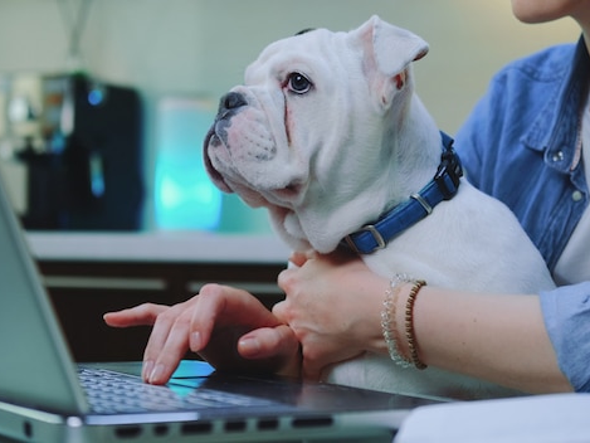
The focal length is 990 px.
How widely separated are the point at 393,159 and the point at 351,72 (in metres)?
0.10

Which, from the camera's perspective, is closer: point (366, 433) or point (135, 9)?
point (366, 433)

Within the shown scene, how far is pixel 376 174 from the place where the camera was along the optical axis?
1.04 meters

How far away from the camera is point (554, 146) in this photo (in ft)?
4.05

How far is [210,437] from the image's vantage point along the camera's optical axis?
0.55 meters

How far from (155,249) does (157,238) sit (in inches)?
1.1

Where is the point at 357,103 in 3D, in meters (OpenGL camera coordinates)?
(0.07, 0.12, -1.04)

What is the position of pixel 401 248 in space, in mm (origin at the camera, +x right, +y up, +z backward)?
(108, -27, -1003)

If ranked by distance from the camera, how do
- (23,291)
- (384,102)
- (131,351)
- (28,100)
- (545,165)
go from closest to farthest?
(23,291) < (384,102) < (545,165) < (131,351) < (28,100)

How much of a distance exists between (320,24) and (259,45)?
205mm

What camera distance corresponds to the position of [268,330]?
1.00m

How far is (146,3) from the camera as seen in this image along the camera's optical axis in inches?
121

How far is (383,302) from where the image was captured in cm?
94

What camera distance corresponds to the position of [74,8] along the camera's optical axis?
3110 mm

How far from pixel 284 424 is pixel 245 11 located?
8.22 feet

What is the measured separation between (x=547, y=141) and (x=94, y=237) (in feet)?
4.89

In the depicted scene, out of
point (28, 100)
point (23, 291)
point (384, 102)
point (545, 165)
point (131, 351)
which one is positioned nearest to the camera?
point (23, 291)

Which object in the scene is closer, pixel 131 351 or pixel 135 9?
pixel 131 351

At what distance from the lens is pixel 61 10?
314cm

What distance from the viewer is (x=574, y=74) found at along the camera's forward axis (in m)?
1.27

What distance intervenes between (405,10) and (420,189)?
6.14ft

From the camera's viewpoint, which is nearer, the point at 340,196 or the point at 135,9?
the point at 340,196

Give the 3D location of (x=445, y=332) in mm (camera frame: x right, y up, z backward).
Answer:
(135, -99, -885)
